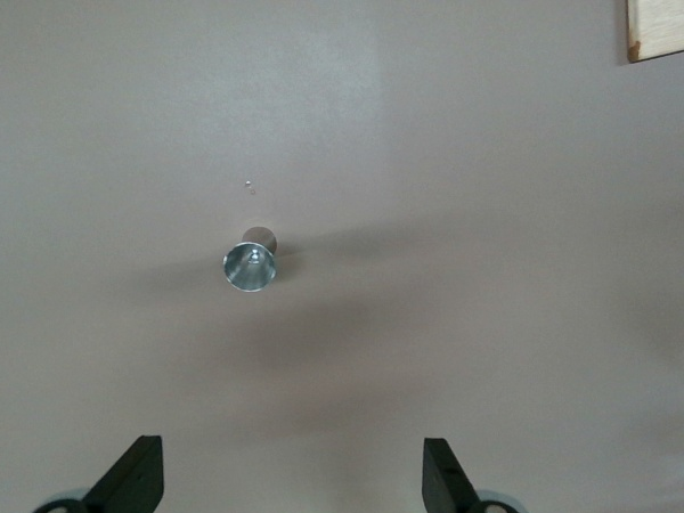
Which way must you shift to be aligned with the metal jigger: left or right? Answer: left
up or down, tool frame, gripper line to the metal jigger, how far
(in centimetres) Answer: up by 5.2 cm
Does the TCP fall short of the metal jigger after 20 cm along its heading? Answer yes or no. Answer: yes
